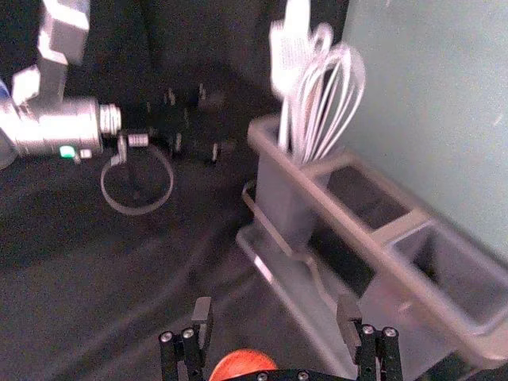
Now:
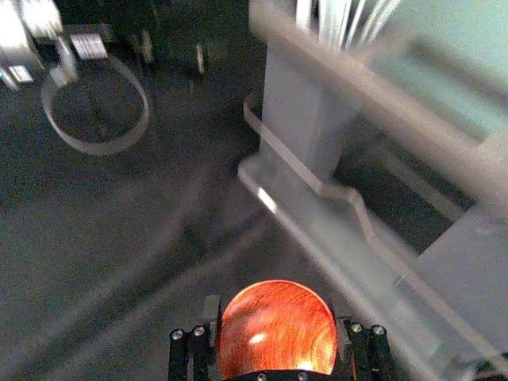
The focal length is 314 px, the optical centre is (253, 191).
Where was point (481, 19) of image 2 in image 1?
[451, 122]
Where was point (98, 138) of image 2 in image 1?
[134, 203]
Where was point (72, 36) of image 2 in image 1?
[129, 135]
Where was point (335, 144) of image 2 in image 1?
[306, 222]
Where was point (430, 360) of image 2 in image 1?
out of view
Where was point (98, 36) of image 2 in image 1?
[146, 135]
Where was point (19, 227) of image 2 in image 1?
[67, 267]
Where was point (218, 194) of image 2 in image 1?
[220, 253]
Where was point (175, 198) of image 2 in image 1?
[186, 254]
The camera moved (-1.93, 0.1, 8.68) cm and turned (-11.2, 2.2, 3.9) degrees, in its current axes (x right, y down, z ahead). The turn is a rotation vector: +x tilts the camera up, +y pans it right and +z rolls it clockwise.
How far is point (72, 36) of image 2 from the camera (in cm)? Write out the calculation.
In image 1: (129, 135)
Lens distortion: small
Corrected for the turn = (129, 135) rotated by (11.2, -2.2, -3.9) degrees = (102, 77)
Disparity in y = 77 - 36 = 41 px
Pixels from centre = 77 - 191 = -114 px
Depth = (focal length × move down - pixels from centre × move ahead) / disparity = (314 × 0.1 - (-114) × 8.68) / 41 = (31.4 - (-989.52)) / 41 = 1020.92 / 41 = 24.9 cm
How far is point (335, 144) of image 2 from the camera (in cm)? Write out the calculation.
In image 1: (306, 222)
Lens distortion: small
Corrected for the turn = (306, 222) rotated by (11.2, -2.2, -3.9) degrees = (294, 157)
Disparity in x = 294 - 335 = -41 px
Pixels from centre = 294 - 253 = 41 px
Depth = (focal length × move right - pixels from centre × move ahead) / disparity = (314 × (-1.93) - 41 × 8.68) / (-41) = (-606.02 - 355.88) / (-41) = -961.9 / (-41) = 23.5 cm
